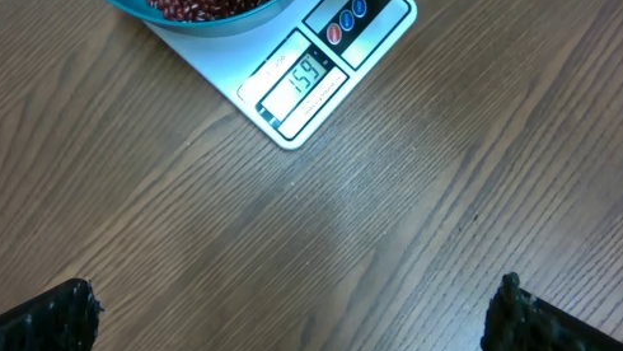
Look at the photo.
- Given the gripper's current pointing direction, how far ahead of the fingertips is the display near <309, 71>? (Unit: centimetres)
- 23.8 centimetres.
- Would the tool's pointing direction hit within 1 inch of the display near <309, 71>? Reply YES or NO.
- YES.
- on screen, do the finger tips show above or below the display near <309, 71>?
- Below.
